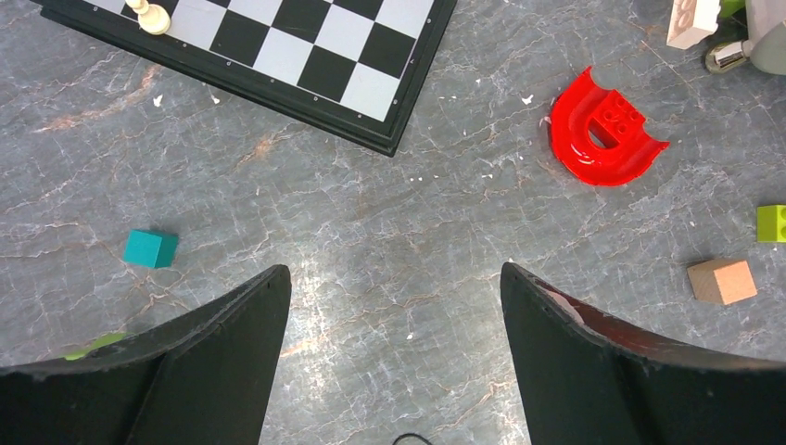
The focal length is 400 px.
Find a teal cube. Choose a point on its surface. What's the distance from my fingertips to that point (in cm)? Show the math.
Where the fingertips would meet: at (394, 274), depth ≈ 14.9 cm
Teal cube: at (150, 248), depth ≈ 30.1 cm
Forward = object depth - fingertip depth = 30.1 - 14.9 = 15.2 cm
Right of the fingertips ≈ -18.6 cm
Down from the fingertips ≈ 0.0 cm
Distance = √(forward² + right² + down²) = √(15.2² + (-18.6)² + 0.0²) = 24.0 cm
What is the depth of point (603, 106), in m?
0.33
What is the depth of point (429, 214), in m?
0.34
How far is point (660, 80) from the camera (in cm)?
35.8
